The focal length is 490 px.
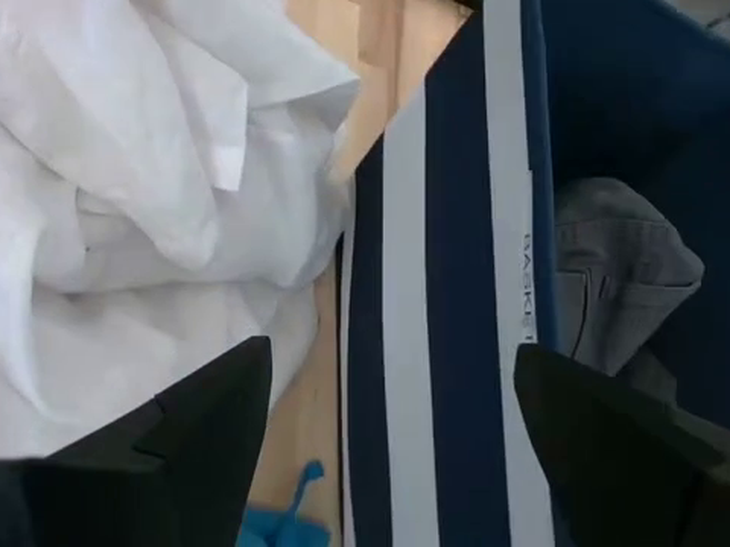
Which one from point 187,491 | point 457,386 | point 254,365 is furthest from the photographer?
point 457,386

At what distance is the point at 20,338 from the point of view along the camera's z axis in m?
0.206

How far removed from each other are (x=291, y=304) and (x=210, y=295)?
8.1 cm

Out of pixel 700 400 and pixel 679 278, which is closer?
pixel 679 278

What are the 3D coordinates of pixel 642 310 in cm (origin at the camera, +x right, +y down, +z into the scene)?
(16.8, 2.3, 30.2)

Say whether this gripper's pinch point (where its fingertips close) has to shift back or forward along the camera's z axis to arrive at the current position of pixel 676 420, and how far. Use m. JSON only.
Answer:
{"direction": "back", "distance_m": 0.037}

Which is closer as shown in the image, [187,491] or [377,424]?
[187,491]

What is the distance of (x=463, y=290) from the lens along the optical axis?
25.2cm

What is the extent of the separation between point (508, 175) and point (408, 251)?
10.2 centimetres

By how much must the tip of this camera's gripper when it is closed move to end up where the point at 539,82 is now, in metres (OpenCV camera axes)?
(0.067, -0.101, 0.103)

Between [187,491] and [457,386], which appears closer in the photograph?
[187,491]

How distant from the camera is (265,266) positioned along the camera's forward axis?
347 millimetres

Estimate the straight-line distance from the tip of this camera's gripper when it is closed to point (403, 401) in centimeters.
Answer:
20.7

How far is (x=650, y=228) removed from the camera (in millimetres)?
288

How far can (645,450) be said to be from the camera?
0.069m

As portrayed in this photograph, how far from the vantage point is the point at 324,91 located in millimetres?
329

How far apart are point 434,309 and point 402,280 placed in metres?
0.047

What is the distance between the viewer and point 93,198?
10.20 inches

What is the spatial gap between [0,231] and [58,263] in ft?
0.106

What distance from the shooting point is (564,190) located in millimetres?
294

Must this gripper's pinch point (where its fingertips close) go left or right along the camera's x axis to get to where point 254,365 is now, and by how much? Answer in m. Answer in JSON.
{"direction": "left", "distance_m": 0.027}

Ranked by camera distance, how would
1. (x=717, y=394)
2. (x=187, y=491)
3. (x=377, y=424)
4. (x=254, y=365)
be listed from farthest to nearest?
(x=717, y=394)
(x=377, y=424)
(x=254, y=365)
(x=187, y=491)

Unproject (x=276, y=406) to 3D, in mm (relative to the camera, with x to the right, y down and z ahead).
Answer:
(-72, 107, 392)

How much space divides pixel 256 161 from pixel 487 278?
0.165m

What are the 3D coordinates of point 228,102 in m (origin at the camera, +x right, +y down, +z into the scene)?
(-0.079, -0.099, 0.284)

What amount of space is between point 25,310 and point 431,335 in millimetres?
200

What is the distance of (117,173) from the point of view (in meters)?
0.255
